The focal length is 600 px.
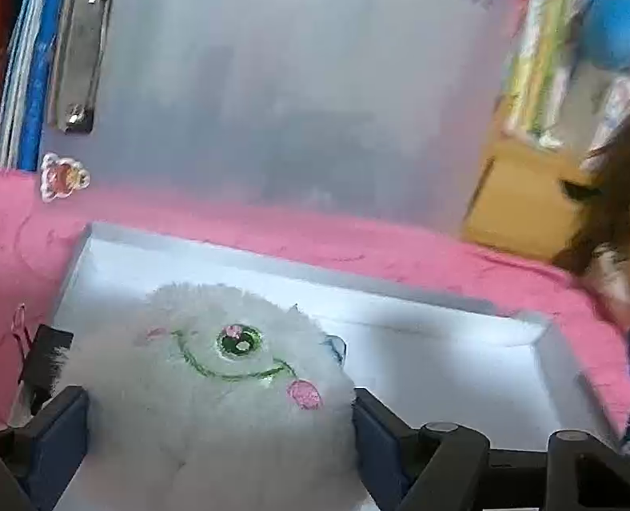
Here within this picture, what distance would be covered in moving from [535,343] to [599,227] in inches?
7.97

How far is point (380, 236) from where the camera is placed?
0.45m

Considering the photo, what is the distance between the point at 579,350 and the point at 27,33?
17.75 inches

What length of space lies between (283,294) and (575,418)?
0.19 m

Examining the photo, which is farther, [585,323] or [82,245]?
[585,323]

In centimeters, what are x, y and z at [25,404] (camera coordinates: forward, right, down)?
(20.3, -10.9, 5.8)

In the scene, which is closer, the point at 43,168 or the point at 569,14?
the point at 43,168

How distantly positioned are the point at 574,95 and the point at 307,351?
1.605ft

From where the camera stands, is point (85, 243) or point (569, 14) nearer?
point (85, 243)

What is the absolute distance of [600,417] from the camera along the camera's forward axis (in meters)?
0.31

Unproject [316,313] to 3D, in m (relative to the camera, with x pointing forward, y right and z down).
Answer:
(0.339, 0.001, 0.033)

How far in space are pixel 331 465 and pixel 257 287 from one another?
7.81 inches

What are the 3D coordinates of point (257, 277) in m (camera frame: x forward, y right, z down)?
(0.327, -0.032, 0.012)

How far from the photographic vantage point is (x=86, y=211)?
14.09 inches

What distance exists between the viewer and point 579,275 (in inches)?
20.89

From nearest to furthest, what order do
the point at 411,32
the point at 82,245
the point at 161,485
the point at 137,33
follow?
the point at 161,485, the point at 82,245, the point at 137,33, the point at 411,32

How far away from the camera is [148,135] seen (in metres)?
0.36

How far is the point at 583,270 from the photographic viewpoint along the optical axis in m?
0.54

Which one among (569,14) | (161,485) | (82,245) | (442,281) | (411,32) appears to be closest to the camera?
(161,485)

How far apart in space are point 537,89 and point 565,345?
0.28m

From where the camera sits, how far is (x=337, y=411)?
0.464 feet

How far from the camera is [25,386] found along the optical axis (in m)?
0.20

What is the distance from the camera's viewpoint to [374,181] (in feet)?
1.46
